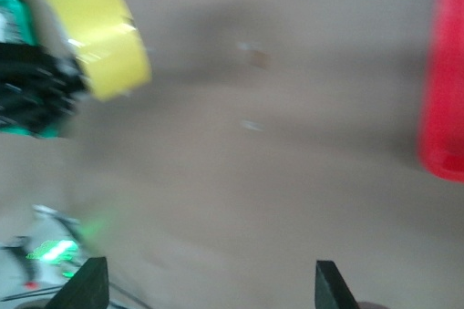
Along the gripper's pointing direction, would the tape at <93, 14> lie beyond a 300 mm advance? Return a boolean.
False

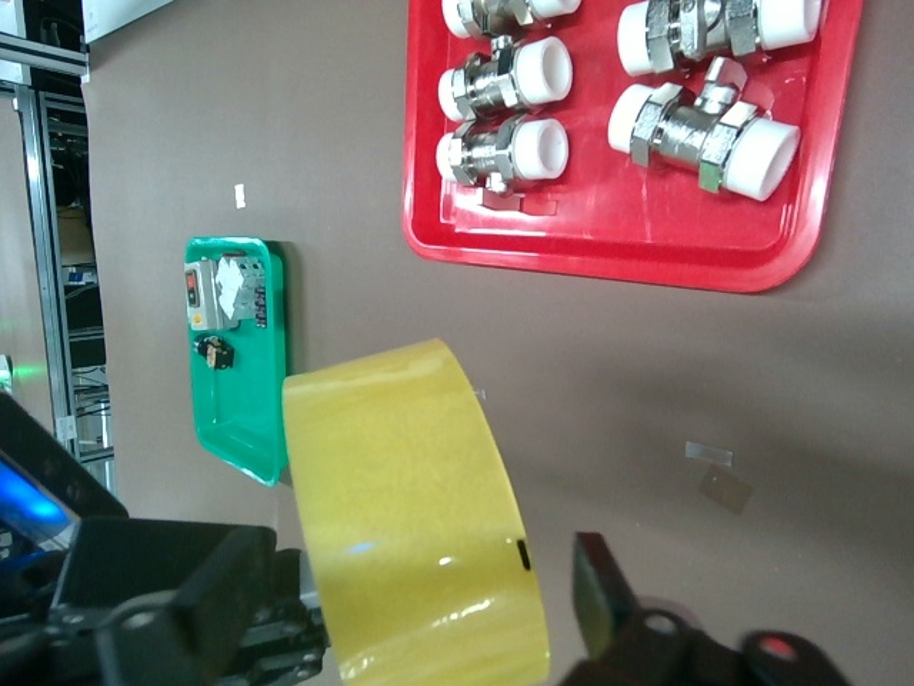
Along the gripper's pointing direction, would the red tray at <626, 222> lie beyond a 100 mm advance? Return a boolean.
True

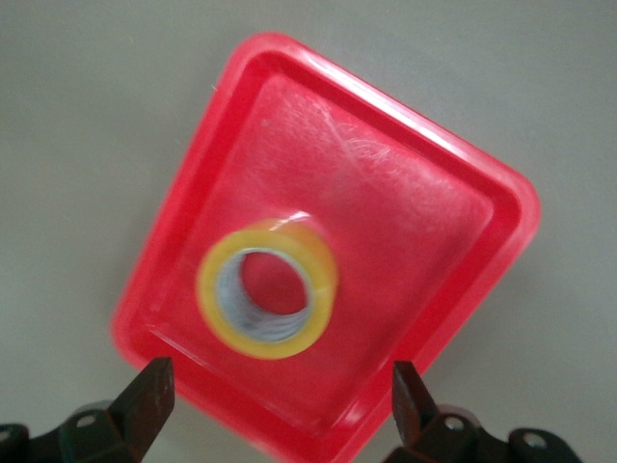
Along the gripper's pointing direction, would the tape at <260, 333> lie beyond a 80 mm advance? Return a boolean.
True

